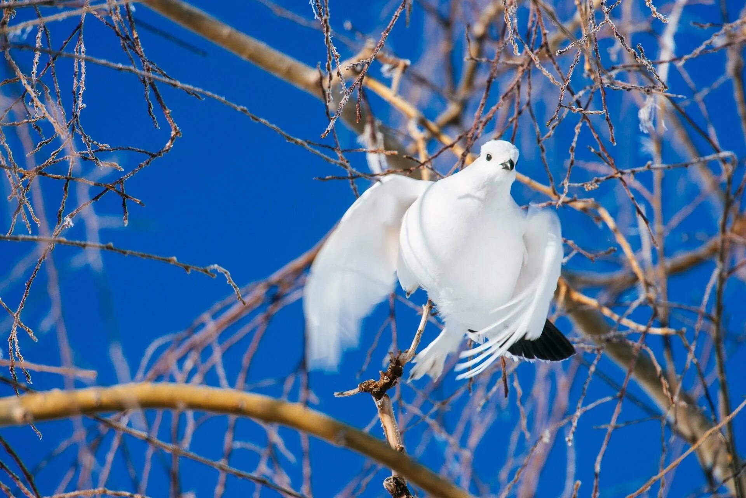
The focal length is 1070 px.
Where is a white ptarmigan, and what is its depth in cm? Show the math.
Location: (447, 263)
Edges: (306, 282), (561, 254)
Size in pixels = √((561 - 306)² + (282 - 254)²) = 257 px
Physical size ≈ 26.0 cm
Depth = focal length × physical size / size in pixels = 1070 × 26.0 / 257 = 108.2 cm
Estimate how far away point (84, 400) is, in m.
0.702
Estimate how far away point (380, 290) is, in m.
1.120
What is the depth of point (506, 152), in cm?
105.4
